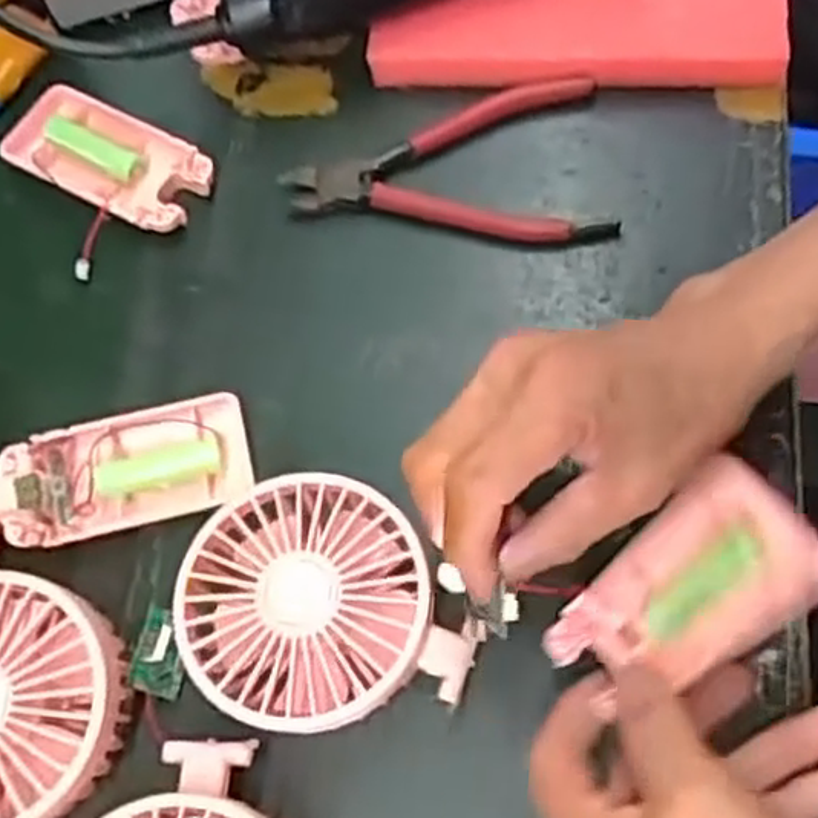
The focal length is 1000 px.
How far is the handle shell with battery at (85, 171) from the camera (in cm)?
46.5
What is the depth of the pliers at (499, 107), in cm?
45.5
